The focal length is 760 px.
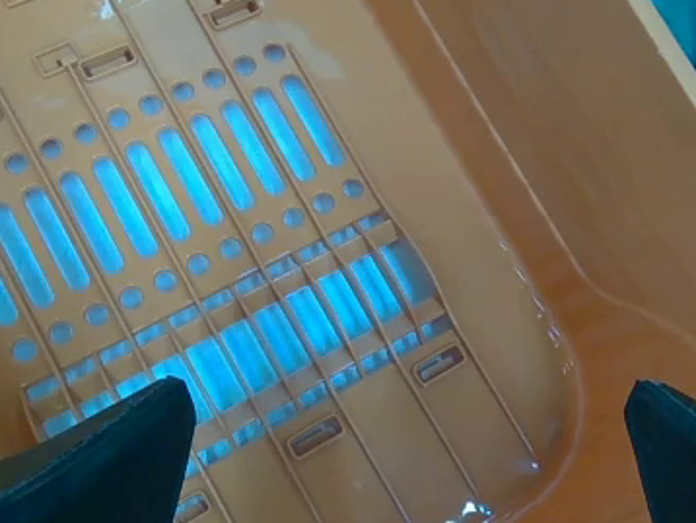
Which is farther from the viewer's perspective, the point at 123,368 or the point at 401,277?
the point at 401,277

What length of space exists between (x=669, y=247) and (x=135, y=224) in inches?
8.87

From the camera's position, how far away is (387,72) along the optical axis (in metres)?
0.375

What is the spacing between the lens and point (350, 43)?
377 mm

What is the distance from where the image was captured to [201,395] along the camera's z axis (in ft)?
1.079

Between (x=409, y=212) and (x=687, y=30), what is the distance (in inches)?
7.55

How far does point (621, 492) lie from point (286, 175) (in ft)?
0.662

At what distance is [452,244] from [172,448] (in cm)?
23.6

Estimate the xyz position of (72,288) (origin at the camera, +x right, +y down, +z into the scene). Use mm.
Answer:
(-117, 12, 336)

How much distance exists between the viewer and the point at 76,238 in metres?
0.342

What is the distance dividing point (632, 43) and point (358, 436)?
19.4cm

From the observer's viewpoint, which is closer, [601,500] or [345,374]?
[601,500]

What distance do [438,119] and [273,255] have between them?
10.3cm

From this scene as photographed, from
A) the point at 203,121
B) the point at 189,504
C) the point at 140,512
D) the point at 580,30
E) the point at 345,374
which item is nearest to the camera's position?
the point at 140,512

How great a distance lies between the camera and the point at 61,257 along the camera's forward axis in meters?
0.339

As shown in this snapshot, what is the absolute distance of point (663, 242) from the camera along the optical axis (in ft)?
0.839

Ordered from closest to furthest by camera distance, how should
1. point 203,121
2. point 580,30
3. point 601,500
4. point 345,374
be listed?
point 580,30 → point 601,500 → point 345,374 → point 203,121

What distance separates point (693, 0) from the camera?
1.312 feet

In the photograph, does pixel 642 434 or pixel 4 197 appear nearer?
pixel 642 434

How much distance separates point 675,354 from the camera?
0.878 feet

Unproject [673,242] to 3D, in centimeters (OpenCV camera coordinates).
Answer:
(11.2, -0.7, 25.1)

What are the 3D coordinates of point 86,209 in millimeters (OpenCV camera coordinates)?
(-114, -23, 346)

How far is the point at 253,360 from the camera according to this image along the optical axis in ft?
1.099
